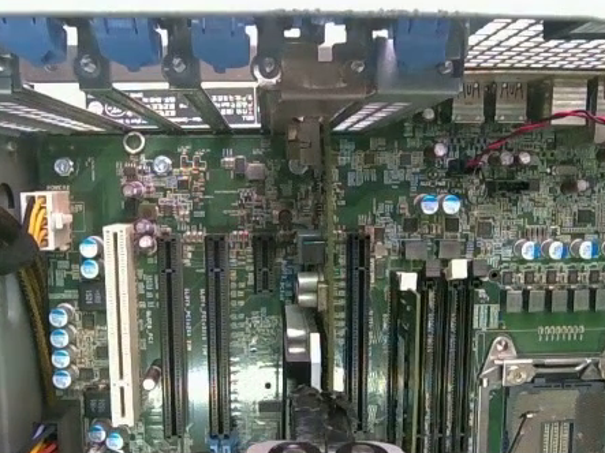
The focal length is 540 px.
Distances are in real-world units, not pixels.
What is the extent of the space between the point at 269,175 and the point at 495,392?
14.3 centimetres

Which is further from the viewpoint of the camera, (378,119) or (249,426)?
(249,426)

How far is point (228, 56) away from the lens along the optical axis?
115 mm

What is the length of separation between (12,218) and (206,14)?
0.151m

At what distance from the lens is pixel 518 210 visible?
24.1 cm

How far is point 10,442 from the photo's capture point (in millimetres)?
208

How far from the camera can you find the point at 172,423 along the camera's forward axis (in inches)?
9.33

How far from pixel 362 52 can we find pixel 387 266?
131mm

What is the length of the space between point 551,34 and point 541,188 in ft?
0.473

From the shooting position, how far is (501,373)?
245 millimetres

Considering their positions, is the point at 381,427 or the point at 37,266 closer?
the point at 37,266

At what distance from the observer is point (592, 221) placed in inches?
9.59

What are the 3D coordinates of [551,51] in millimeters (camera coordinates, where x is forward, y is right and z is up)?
(169, 77, 55)

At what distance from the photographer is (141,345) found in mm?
233

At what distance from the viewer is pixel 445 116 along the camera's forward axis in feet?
0.755

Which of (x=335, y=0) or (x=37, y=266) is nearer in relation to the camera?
(x=335, y=0)

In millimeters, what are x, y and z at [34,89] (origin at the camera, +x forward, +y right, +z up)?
(126, -63, 32)

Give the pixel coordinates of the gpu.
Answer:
(309, 319)
